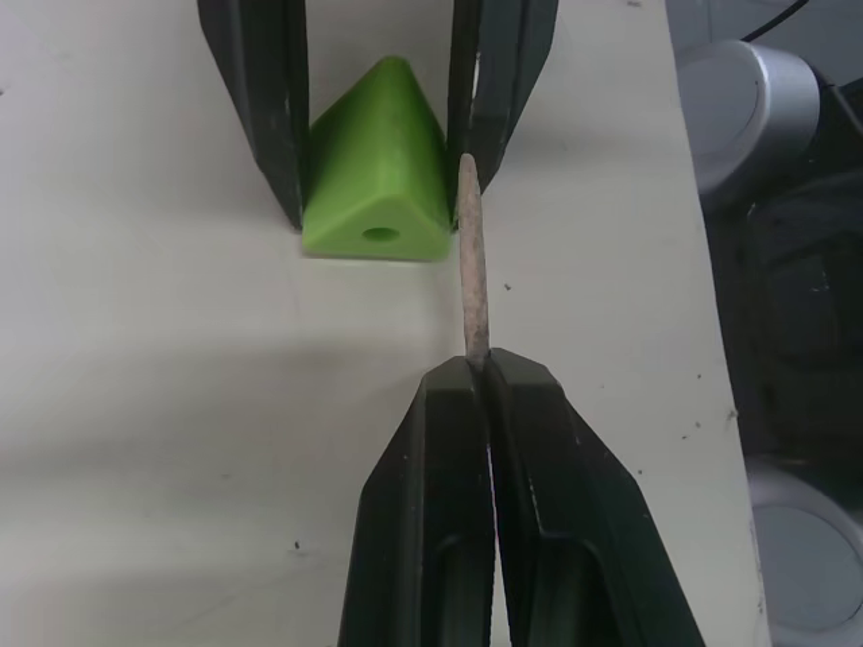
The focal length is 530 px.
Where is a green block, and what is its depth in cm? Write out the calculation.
Pixel: (375, 205)
Opposite edges: (375, 256), (385, 58)
Apparent span = sqrt((385 - 375)^2 + (256 - 58)^2) = 198 px
Real span: about 3.7 cm
Depth = focal length * real span / apparent span = 530 * 3.7 / 198 = 9.9 cm
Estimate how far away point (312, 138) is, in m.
0.108
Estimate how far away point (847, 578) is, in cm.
23.3
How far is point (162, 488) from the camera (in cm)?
10.0
